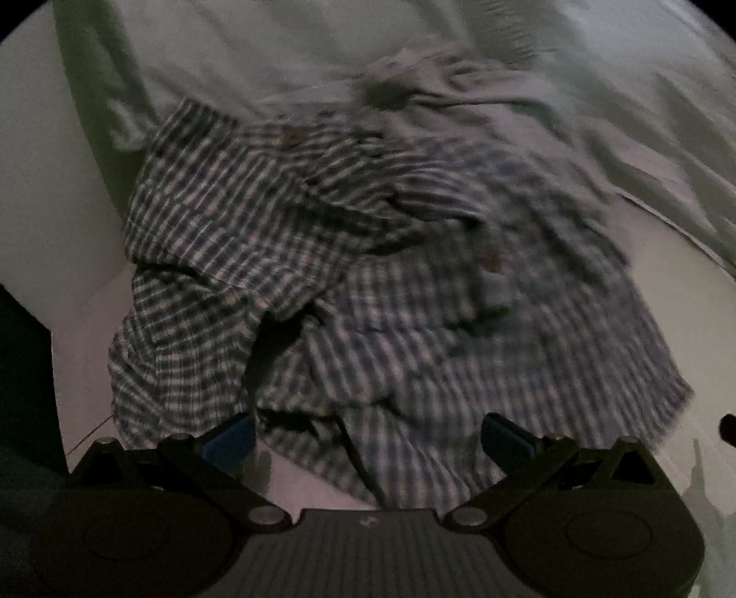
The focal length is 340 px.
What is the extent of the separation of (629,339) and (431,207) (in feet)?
0.571

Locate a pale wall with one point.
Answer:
[42,184]

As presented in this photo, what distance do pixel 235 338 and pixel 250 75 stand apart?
212mm

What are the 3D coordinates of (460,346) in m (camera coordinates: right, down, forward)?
(0.047, 0.011, 0.182)

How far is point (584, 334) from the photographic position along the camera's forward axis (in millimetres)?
197

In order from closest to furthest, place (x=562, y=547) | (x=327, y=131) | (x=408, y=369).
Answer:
(x=562, y=547), (x=408, y=369), (x=327, y=131)

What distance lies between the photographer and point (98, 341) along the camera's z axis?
0.767 ft

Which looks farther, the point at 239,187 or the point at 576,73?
the point at 576,73

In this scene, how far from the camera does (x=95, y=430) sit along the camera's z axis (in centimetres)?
19.2

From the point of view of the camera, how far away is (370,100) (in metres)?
0.257

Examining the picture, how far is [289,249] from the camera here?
0.650ft

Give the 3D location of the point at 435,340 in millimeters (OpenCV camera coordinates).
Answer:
(31, 7, 171)

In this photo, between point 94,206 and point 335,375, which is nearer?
point 335,375

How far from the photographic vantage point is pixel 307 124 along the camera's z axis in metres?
0.211

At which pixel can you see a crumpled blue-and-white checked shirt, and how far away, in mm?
(368, 285), 185 mm

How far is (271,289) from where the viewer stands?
0.575 feet

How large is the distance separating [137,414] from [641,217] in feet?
1.636

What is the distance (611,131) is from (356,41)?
29.2cm

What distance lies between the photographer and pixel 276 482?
0.175m
